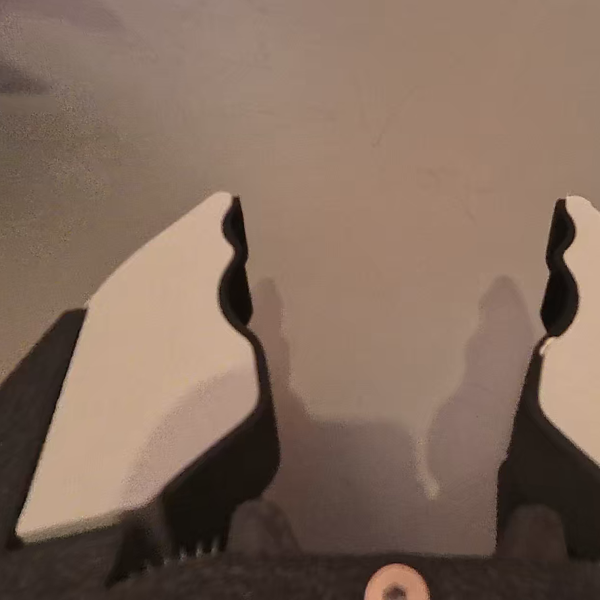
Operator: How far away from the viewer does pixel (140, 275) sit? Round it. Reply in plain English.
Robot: Pixel (140, 275) sits about 10 cm away.
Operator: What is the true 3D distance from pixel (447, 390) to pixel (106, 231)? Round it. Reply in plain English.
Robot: About 16 cm.
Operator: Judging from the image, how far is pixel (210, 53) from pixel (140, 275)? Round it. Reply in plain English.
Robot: It's about 22 cm.
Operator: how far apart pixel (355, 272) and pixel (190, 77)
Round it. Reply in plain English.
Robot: roughly 15 cm
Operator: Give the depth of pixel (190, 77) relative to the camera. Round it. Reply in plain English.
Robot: Depth: 28 cm.
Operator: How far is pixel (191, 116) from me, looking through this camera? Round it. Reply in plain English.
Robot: It's about 26 cm away.
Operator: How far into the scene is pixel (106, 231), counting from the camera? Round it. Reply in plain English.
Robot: Around 24 cm.
